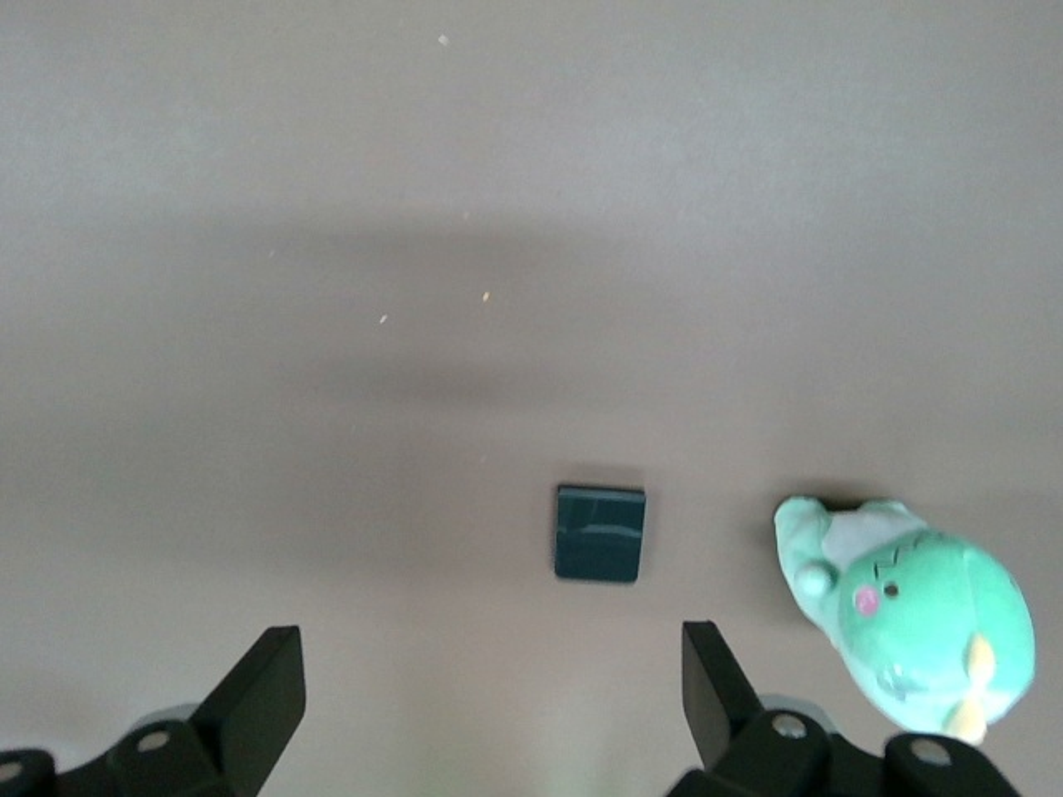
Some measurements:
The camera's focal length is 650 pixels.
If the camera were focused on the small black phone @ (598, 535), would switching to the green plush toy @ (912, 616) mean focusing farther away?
no
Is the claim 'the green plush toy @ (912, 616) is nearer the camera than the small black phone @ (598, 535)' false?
no
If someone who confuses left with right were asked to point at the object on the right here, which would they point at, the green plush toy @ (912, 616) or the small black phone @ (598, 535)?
the small black phone
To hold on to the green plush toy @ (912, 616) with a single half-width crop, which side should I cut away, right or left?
left
